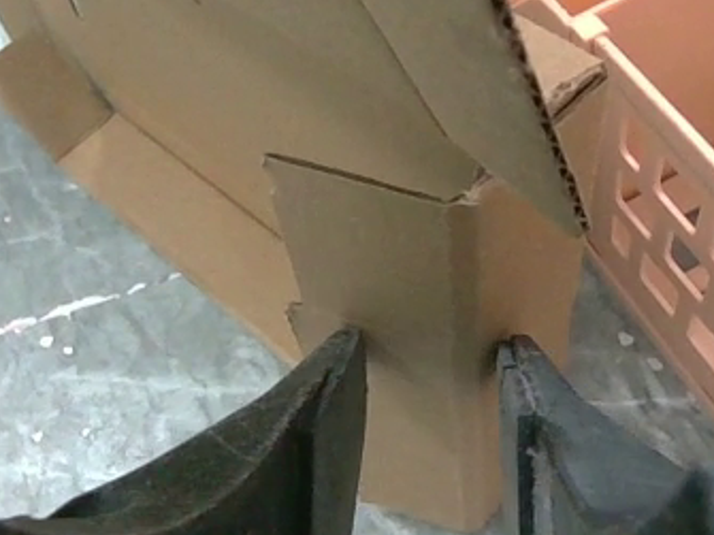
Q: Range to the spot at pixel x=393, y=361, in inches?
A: I'd estimate 6.2 in.
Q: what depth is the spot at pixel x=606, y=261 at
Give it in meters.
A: Maybe 0.234 m.
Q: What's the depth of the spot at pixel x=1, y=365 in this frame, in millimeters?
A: Its depth is about 273 mm.
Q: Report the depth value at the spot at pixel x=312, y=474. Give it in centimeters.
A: Depth: 9.9 cm.
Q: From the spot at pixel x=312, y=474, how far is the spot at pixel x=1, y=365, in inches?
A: Approximately 8.0 in.
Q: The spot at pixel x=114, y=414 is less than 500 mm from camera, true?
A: Yep.
